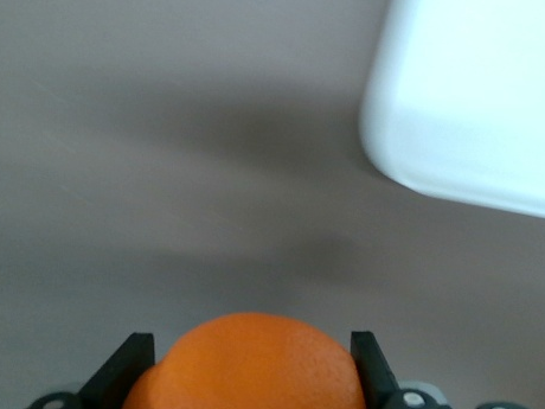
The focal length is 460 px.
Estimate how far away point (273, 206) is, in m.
0.254
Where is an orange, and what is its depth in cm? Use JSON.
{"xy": [254, 383], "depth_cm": 11.1}
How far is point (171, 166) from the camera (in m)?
0.245
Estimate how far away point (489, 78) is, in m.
0.234
